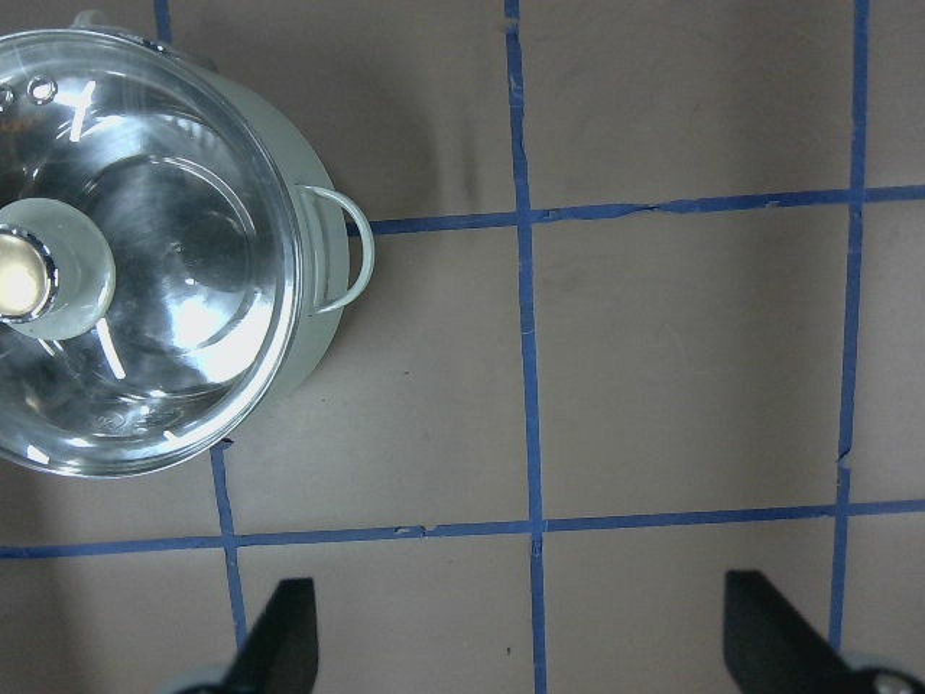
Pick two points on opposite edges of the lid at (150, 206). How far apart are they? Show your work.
True size ≈ 22.9 cm
Edge pixels: (150, 48), (150, 469)
Apparent size = 469 - 48 = 421 px
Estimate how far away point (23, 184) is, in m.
0.406
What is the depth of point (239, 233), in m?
0.430
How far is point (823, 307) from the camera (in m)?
0.492
